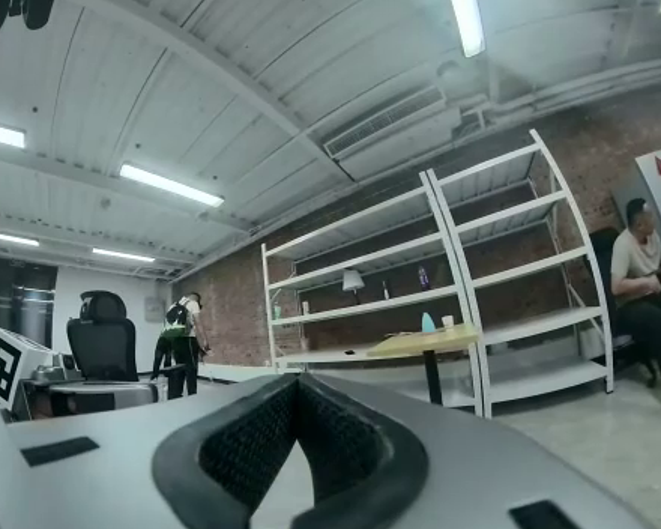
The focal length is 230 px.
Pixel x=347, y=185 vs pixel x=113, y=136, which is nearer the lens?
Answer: Pixel x=113, y=136
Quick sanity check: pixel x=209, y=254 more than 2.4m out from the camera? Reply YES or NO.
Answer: YES
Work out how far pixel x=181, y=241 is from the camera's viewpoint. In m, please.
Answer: About 3.94m
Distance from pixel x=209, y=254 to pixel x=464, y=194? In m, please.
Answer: About 4.69m
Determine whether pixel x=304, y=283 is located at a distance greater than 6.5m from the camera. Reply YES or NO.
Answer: NO
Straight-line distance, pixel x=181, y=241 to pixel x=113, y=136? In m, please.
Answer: About 2.74m
